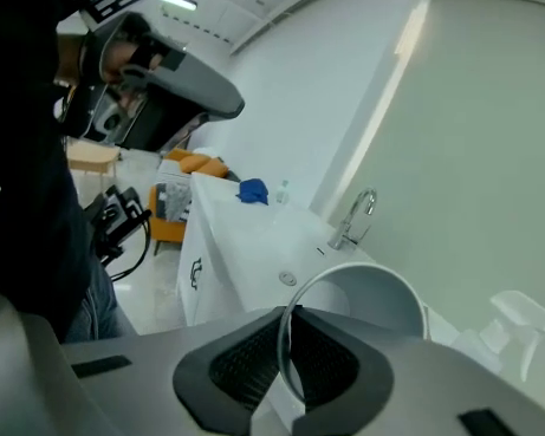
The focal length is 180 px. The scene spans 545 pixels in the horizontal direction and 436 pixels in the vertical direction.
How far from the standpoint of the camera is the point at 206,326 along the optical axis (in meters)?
0.075

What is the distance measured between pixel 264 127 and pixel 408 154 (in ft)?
3.588

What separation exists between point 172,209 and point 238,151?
909mm

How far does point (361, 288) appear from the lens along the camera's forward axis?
0.114m

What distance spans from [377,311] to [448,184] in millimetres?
734

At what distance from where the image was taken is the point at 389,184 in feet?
2.265

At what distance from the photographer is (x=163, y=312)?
2.878 feet

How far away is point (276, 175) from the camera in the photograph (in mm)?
1123

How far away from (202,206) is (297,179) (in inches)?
23.05

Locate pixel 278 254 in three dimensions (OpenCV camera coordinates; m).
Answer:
(0.019, 0.124, 0.586)

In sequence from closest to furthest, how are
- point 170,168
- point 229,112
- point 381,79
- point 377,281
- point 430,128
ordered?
1. point 377,281
2. point 229,112
3. point 430,128
4. point 381,79
5. point 170,168

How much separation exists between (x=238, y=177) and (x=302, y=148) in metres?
0.795

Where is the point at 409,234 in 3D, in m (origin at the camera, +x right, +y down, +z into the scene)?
(0.560, 0.069, 0.600)

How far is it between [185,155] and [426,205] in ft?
8.576

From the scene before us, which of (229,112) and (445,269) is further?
(445,269)

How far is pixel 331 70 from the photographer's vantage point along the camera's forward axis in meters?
0.830

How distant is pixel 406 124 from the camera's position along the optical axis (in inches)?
24.93

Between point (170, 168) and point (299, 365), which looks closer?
point (299, 365)

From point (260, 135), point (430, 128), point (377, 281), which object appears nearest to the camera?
point (377, 281)

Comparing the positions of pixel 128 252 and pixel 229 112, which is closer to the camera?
pixel 229 112

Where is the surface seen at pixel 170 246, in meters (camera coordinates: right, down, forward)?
(-0.835, 0.229, 1.353)

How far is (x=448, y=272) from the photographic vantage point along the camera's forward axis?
0.457 m

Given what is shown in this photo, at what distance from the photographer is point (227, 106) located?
0.451 ft
